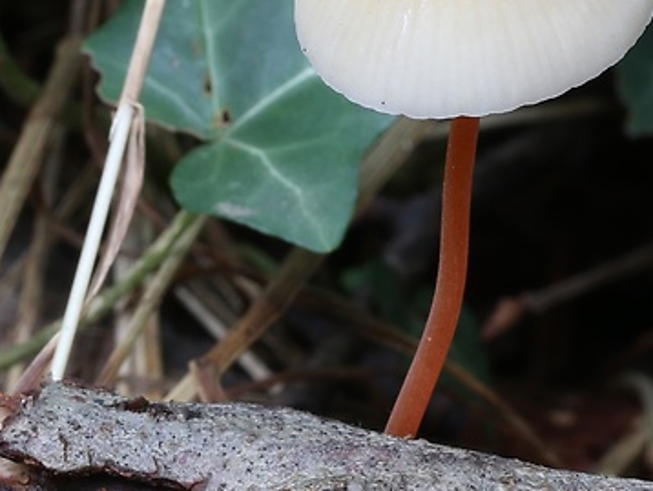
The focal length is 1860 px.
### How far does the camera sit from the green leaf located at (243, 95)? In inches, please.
5.7 in.

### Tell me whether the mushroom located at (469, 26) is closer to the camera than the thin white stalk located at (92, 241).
Yes.

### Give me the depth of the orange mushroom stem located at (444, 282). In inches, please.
4.7 in.

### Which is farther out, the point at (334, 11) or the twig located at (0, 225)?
The twig located at (0, 225).

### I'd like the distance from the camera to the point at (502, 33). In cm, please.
10.5 cm.

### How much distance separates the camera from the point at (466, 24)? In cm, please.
10.5 cm.

